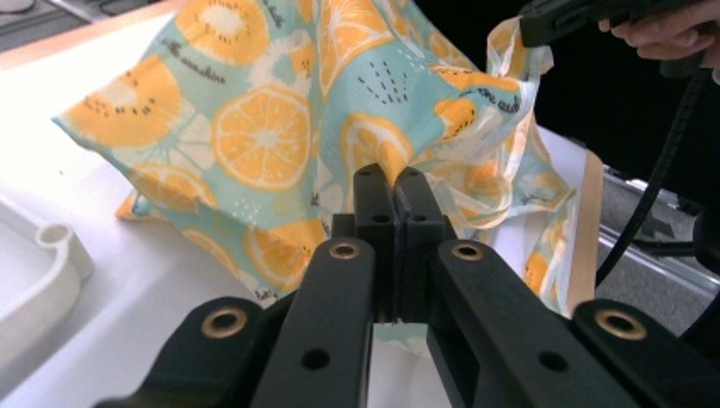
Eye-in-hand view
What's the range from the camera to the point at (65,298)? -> approximately 0.201 m
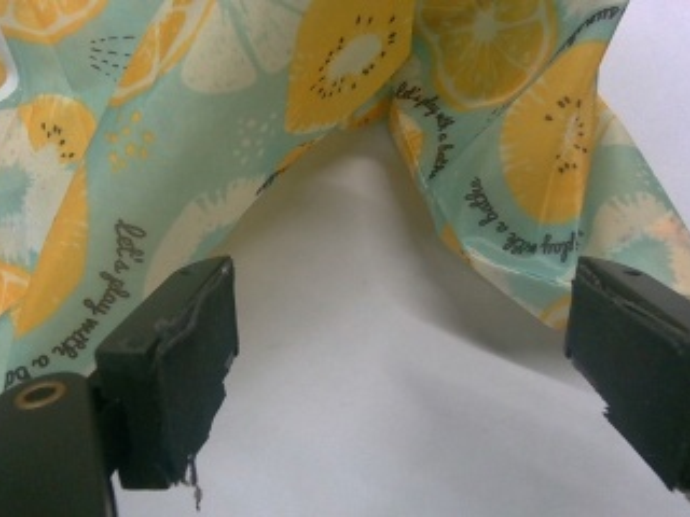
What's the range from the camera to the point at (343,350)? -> approximately 0.159 m
